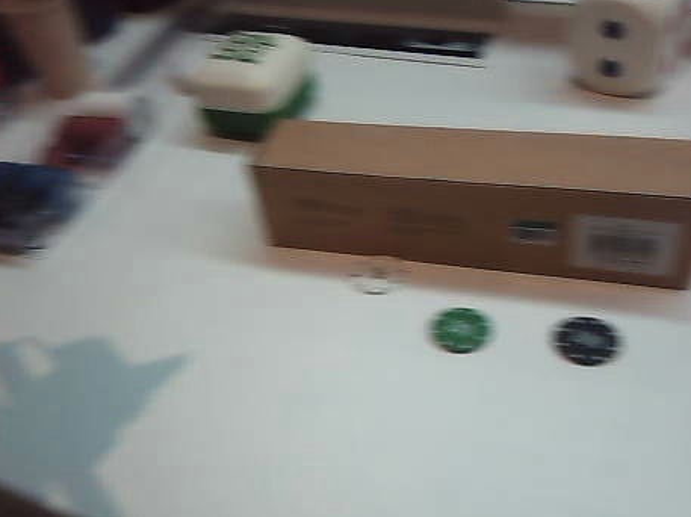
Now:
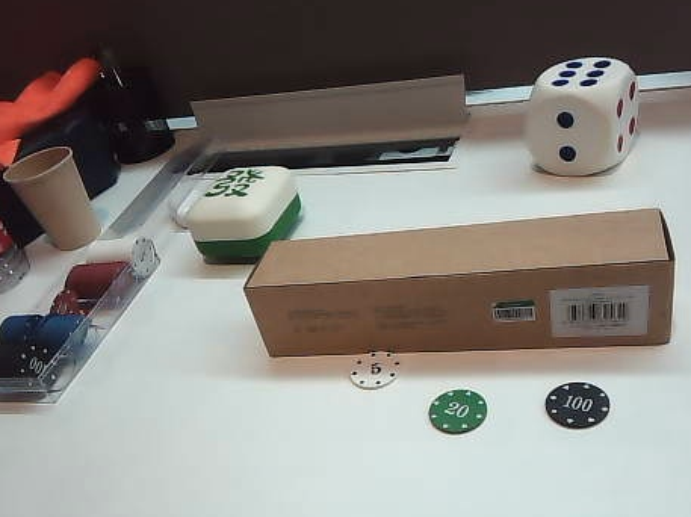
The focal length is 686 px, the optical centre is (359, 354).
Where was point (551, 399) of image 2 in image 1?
[560, 331]
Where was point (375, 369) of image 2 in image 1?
[380, 274]
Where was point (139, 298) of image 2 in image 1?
[134, 162]
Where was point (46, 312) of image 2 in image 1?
[32, 162]
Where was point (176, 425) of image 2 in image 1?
[163, 304]
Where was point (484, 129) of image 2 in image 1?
[523, 28]
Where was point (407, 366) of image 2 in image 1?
[413, 275]
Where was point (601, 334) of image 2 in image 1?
[622, 270]
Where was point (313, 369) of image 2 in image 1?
[314, 265]
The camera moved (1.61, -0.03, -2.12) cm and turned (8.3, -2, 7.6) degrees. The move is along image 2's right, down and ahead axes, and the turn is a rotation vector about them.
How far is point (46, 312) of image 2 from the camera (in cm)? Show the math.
In image 1: (32, 162)
Lens distortion: small
Corrected for the turn = (32, 162) rotated by (-8.3, 2, -7.6) degrees = (53, 309)
Parallax in x = 53 − 46 = 7 px, too small to triangulate
Depth by eye ≈ 68.8 cm
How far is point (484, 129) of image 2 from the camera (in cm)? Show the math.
In image 1: (523, 28)
Lens distortion: small
Corrected for the turn = (523, 28) rotated by (-8.3, 2, -7.6) degrees = (502, 122)
Parallax in x = 502 − 484 = 18 px
Pixels from centre = 502 − 359 = 143 px
Depth = (focal length × move right − pixels from centre × move ahead) ÷ parallax = (686 × 1.61 − 143 × (-2.12)) ÷ 18 = (1104.46 − (-303.16)) ÷ 18 = 1407.62 ÷ 18 = 78.2 cm
